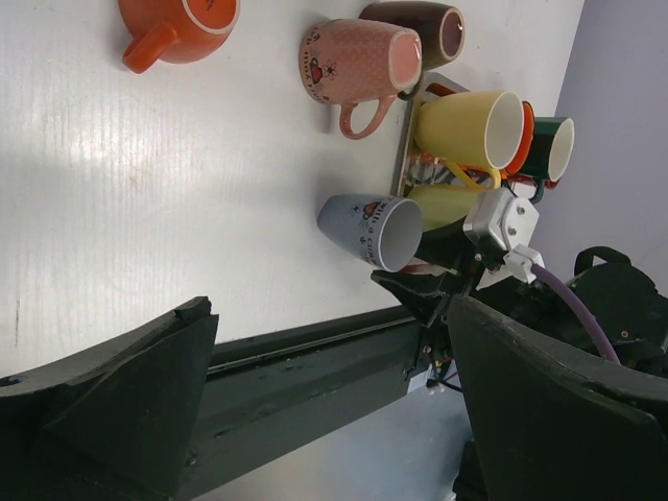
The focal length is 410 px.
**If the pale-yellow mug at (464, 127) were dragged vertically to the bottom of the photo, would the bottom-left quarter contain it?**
No.

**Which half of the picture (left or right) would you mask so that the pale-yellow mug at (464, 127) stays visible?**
Left.

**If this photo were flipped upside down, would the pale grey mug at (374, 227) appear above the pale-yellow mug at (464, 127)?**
Yes.

